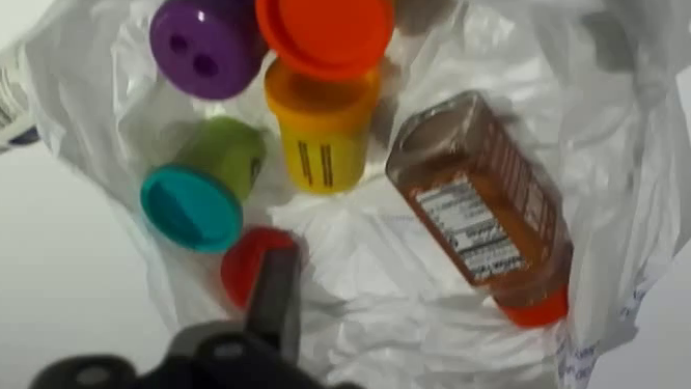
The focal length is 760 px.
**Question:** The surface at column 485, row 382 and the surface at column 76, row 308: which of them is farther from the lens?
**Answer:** the surface at column 76, row 308

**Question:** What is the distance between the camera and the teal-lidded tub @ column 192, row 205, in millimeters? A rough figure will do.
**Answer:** 373 mm

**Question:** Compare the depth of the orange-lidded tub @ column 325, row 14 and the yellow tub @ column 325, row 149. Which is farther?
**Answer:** the yellow tub

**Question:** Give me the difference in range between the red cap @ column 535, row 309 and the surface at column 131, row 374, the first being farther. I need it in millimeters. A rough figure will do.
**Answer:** 245 mm

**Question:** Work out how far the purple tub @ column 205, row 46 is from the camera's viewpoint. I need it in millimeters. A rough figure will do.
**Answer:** 296 mm

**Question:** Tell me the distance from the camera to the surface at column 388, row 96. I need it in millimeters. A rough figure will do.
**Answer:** 352 mm

